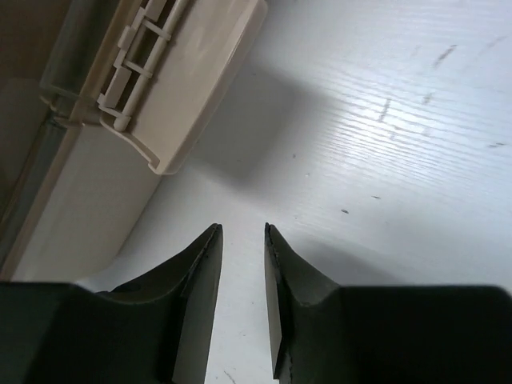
Query: Please report the distance between the lens and the lid at 158,108. Give it in mm.
Result: Estimated at 150 millimeters.
Query: Which way is the lid at 158,108, left or right of the gripper jaws?
Result: Confirmed: left.
